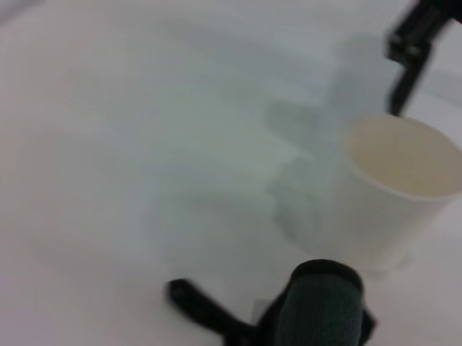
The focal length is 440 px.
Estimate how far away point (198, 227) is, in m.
0.285
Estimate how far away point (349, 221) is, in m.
0.249
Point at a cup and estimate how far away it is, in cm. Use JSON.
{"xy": [374, 189], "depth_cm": 22.1}
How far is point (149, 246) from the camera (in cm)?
27.0
